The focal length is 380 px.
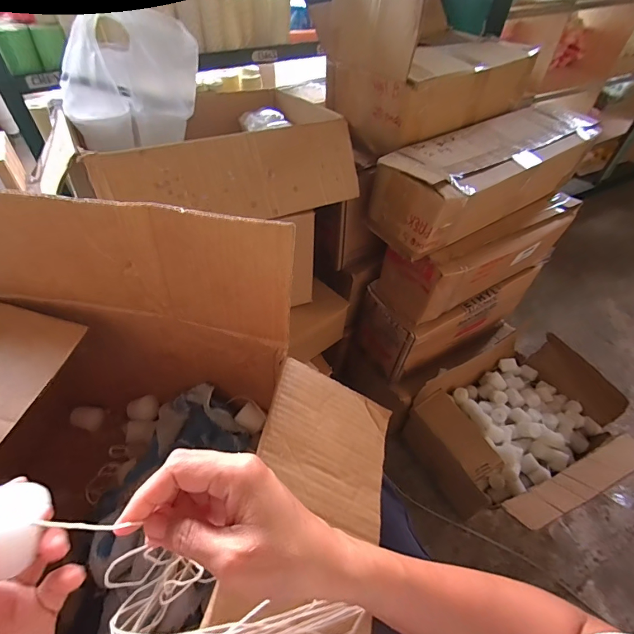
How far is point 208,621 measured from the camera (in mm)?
278

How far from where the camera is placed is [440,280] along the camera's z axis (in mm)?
782

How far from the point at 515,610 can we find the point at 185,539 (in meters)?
0.23

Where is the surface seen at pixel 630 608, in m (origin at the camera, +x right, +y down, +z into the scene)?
(0.708, 0.660, 0.900)

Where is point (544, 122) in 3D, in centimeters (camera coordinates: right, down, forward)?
(53.9, -46.3, 92.7)

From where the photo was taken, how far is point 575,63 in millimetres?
1905

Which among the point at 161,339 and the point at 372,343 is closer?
the point at 161,339

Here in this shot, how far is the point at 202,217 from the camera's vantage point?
36.2 centimetres

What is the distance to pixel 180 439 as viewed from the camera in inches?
20.45

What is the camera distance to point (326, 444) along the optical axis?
1.356 ft

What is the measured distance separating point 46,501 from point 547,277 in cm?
178.7

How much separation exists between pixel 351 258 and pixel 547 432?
654 mm

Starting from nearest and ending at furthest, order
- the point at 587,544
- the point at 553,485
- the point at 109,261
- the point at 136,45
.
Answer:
the point at 109,261 < the point at 136,45 < the point at 553,485 < the point at 587,544

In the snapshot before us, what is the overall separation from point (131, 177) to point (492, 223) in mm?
723

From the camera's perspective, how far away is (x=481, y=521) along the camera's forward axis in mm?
1028

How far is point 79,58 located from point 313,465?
2.344 ft

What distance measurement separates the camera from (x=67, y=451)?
613 mm

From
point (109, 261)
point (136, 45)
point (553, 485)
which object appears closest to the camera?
point (109, 261)

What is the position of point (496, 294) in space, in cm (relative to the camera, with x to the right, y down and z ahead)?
(46.3, -5.7, 101.1)

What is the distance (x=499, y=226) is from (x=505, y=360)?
488 millimetres

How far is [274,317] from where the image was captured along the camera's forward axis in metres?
0.43

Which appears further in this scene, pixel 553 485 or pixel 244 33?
pixel 244 33
